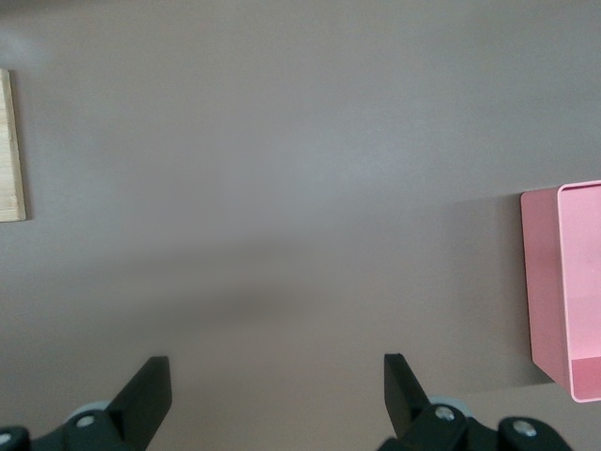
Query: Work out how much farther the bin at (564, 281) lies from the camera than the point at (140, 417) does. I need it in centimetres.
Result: 39.5 cm
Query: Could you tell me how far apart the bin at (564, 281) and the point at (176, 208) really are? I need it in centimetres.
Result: 59.8 cm
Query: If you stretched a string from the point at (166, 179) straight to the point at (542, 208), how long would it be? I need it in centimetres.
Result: 58.7 cm
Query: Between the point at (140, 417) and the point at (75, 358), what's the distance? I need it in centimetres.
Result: 61.0 cm
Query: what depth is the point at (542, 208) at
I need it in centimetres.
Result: 54.6 cm
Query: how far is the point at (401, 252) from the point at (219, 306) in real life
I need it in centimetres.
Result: 31.5 cm
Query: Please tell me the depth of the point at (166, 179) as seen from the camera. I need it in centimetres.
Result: 58.7 cm
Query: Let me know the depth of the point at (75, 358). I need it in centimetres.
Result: 61.0 cm
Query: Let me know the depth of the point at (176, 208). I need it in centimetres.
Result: 59.2 cm
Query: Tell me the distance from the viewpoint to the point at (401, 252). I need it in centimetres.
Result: 60.3 cm
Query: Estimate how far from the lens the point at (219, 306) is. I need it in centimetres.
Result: 60.7 cm
